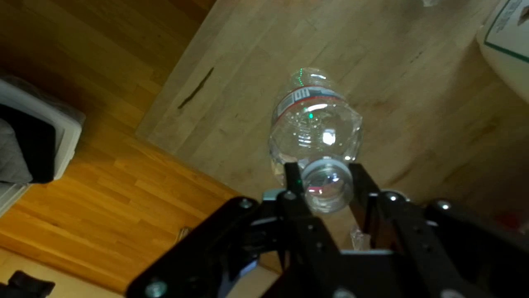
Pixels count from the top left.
**Question:** Pick the farther one: the counter located at x=230, y=103 or the point at x=18, y=59.
**Answer:** point at x=18, y=59

**Question:** In three-dimensional space, how far apart are the point at x=490, y=200 and the counter located at x=230, y=103 in metres? Roughly is fine.
**Answer:** 0.47

**Question:** I want to know how far the point at x=412, y=172 is from the camera. Use metres. Roughly is fine.
**Answer:** 0.49

**Question:** How much distance lies between the point at x=411, y=70 and the point at x=18, y=59, point to point in metres? Roughly is fine.
**Answer:** 1.61

**Question:** Say which is more distant from the camera: the point at x=171, y=67 or the point at x=411, y=70.
**Answer:** point at x=171, y=67

**Question:** I'm trying to figure out if the point at x=68, y=152 or the point at x=490, y=200 is closer to the camera. Which?
**Answer:** point at x=490, y=200

